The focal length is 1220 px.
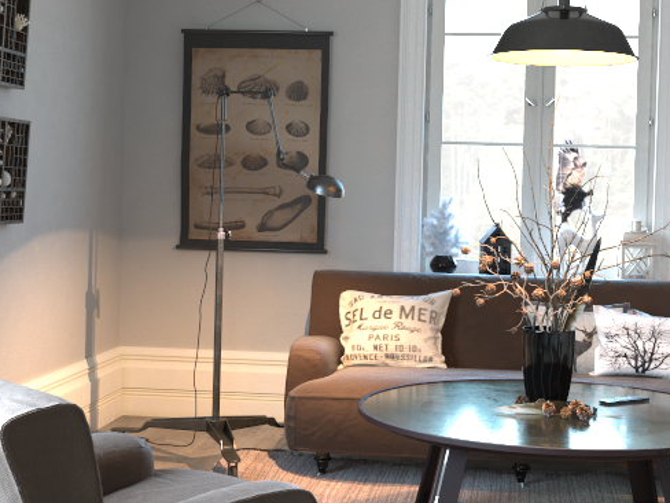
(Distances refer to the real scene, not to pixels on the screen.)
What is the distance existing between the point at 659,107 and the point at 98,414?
125 inches

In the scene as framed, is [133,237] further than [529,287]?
Yes

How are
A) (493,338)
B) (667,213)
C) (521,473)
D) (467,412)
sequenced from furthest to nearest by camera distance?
(667,213) > (493,338) > (521,473) > (467,412)

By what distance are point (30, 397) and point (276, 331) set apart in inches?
157

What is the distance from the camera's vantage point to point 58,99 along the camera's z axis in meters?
5.48

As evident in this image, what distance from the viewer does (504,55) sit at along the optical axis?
13.7 feet

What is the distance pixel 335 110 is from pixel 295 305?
40.4 inches

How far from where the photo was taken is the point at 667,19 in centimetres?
597

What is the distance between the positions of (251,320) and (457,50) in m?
1.75

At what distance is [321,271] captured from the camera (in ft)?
18.8

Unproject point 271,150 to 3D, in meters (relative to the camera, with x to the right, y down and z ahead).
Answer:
(-0.33, -0.52, 6.26)

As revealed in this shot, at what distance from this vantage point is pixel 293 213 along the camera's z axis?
20.5 feet

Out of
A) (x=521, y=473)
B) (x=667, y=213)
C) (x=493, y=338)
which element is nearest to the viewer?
(x=521, y=473)

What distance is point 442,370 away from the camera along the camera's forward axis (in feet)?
17.2

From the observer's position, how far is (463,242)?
6.11 m

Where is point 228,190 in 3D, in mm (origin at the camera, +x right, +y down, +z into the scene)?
(-546, -316, 6305)

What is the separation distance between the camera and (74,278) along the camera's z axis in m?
5.77

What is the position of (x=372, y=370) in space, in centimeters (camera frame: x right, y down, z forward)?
(16, 50, 518)

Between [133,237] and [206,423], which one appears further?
[133,237]

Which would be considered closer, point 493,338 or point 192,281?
point 493,338

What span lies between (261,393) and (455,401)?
2295 mm

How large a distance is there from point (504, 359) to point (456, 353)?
219 millimetres

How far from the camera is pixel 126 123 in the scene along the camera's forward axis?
21.0 feet
